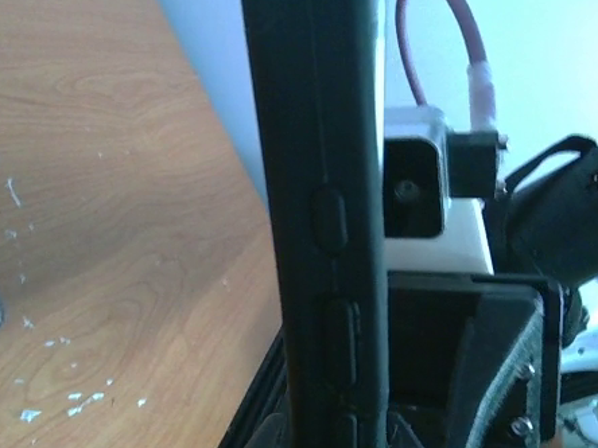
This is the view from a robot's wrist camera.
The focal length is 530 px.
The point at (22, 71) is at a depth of 411 mm.
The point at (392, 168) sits 178 mm from the camera.
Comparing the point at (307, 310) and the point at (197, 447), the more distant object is the point at (197, 447).
